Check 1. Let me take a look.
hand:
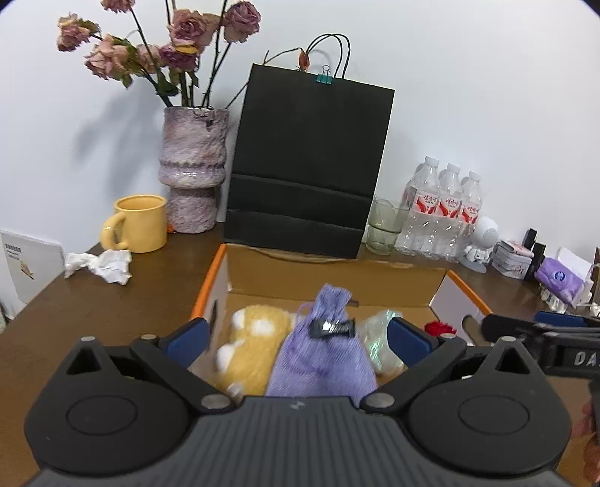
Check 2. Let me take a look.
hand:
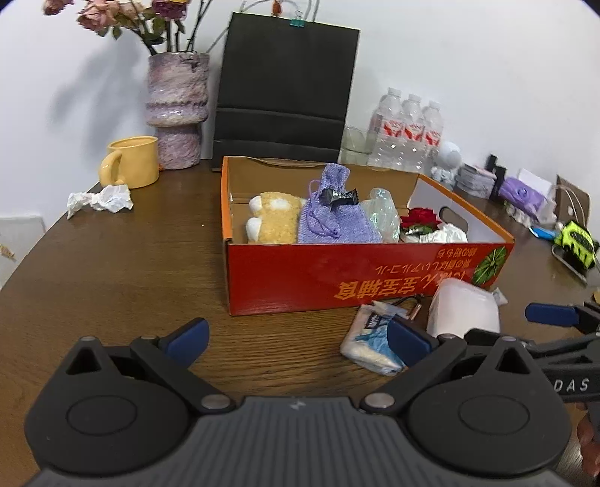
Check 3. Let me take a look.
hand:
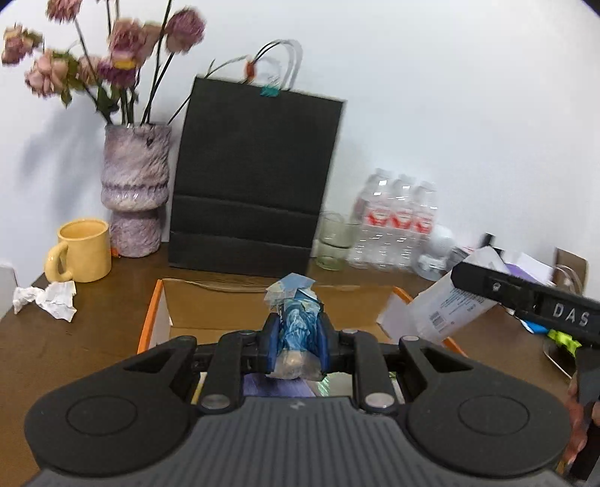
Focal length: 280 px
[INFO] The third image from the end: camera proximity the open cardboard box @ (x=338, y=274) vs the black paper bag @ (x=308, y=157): the open cardboard box
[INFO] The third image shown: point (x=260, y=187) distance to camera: 45 cm
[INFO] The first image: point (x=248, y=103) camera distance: 42 cm
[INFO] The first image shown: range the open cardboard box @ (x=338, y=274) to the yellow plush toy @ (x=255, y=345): 18 cm
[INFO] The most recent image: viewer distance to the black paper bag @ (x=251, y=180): 44 cm
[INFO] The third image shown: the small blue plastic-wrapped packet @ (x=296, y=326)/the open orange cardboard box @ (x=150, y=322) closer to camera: the small blue plastic-wrapped packet
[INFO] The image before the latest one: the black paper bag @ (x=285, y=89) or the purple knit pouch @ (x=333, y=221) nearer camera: the purple knit pouch
